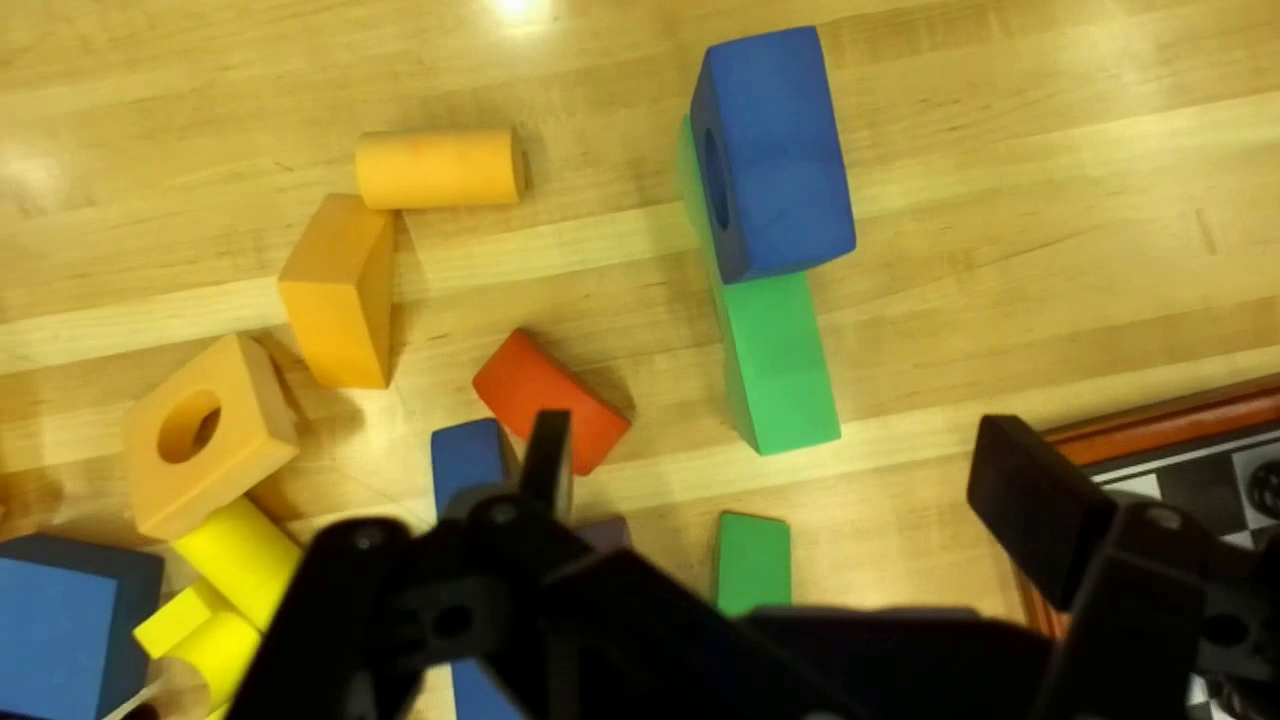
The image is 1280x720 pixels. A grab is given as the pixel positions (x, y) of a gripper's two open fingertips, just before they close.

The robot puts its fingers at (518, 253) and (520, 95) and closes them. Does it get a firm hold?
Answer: Yes

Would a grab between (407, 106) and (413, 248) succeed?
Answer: Yes

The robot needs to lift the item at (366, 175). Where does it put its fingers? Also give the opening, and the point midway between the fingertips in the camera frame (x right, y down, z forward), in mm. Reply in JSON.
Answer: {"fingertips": [[448, 121], [452, 232]], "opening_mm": 57, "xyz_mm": [-98, -94, 378]}

